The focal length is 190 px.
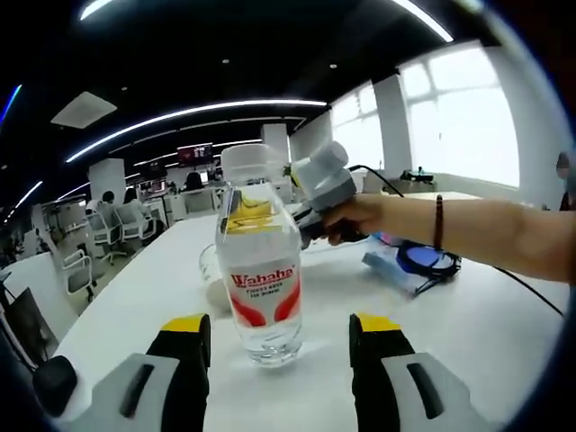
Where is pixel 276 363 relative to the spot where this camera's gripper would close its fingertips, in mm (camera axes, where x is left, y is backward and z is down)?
(5, -14, 70)

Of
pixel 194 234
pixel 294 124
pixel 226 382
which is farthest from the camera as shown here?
pixel 294 124

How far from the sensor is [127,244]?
8.464 feet

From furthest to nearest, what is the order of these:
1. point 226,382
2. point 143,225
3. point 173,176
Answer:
point 173,176, point 143,225, point 226,382

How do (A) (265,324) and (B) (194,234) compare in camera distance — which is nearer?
(A) (265,324)

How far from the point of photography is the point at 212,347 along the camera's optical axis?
16.2cm

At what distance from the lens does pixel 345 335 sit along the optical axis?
0.557 feet

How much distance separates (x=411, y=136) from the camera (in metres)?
2.215

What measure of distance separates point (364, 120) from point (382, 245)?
398.1cm

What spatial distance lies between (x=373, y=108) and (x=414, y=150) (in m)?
1.360

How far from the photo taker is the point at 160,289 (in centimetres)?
27.1

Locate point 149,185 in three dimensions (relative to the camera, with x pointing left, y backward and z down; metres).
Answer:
(3.147, -3.538, -0.980)

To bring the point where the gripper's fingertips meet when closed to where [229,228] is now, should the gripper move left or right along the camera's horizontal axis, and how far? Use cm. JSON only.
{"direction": "left", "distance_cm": 2.9}

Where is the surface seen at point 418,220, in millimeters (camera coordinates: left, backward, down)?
(-173, -202, -10)

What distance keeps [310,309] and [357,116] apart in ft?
14.458

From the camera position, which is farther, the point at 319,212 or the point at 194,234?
the point at 194,234

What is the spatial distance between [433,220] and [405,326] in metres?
0.135

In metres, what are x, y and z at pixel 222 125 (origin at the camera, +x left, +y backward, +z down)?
(1.872, -4.926, -3.092)

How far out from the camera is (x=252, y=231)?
0.341 ft

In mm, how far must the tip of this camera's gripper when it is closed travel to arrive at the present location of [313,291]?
144

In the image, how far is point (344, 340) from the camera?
0.163m

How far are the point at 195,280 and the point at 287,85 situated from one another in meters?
4.461

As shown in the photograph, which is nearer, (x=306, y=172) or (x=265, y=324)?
(x=265, y=324)

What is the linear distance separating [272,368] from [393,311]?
154 mm

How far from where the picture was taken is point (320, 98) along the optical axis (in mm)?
4095

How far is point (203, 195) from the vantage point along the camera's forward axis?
92.97 inches

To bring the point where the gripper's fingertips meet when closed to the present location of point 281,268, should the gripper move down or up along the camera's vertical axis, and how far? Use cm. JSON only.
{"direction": "up", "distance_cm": 2.6}
